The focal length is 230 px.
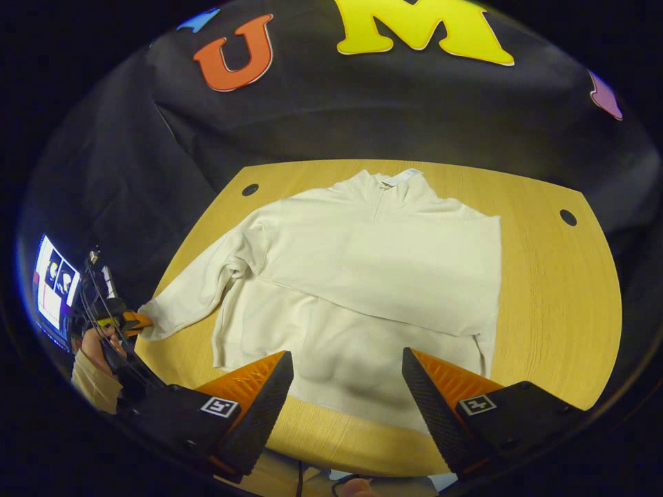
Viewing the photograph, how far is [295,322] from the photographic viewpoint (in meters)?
0.311

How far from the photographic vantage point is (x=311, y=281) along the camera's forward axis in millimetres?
357

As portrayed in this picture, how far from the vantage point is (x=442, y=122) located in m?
0.392

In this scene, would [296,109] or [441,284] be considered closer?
[441,284]

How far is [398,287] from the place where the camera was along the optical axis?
311 millimetres

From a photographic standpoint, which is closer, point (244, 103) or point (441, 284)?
point (441, 284)

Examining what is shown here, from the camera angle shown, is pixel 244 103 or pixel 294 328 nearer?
pixel 294 328

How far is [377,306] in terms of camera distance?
0.961 feet

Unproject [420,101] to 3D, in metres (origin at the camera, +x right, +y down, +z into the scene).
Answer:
(0.190, -0.378, 0.365)

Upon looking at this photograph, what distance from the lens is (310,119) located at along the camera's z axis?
504 mm

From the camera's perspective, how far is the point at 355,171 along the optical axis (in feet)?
1.803

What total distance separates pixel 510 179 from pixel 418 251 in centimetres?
38.9

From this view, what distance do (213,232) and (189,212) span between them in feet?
1.582

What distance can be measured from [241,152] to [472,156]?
73.2 cm

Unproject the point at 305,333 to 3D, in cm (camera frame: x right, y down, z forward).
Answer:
(-3.8, 13.5, 29.2)

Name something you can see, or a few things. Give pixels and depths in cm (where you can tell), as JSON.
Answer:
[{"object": "wooden table", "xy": [554, 297]}, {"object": "cream garment", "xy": [361, 276], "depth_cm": 34.2}]

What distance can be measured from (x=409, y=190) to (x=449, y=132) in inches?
8.34

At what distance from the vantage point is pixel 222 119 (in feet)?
1.799
